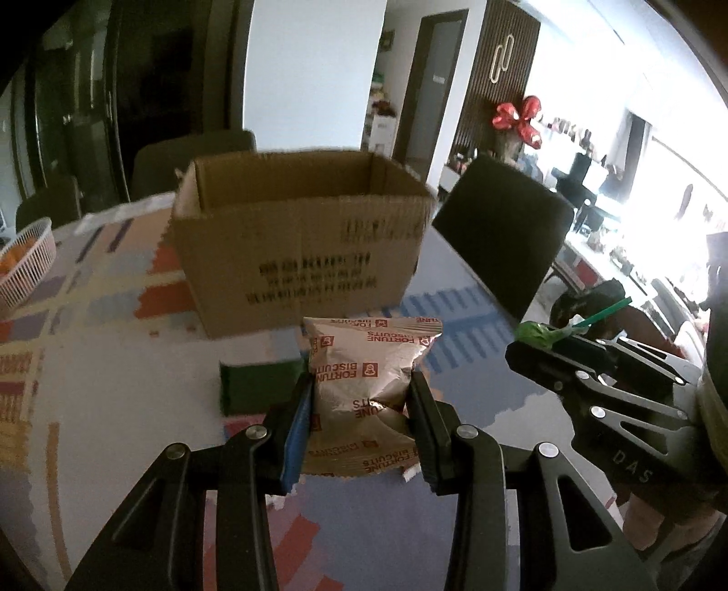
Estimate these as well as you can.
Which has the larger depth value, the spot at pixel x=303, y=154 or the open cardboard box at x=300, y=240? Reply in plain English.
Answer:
Looks like the spot at pixel x=303, y=154.
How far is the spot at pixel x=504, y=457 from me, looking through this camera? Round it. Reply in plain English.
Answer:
7 cm from the camera.
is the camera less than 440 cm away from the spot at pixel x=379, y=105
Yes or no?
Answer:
yes
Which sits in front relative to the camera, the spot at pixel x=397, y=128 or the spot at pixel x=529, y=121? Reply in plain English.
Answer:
Going with the spot at pixel x=529, y=121.
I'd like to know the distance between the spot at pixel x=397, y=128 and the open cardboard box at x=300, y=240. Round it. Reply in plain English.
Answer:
About 361 cm.
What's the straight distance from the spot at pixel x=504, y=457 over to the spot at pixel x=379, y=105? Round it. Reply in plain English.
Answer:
Roughly 396 cm in a straight line.
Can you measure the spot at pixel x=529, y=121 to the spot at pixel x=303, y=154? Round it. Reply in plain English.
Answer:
My estimate is 287 cm.
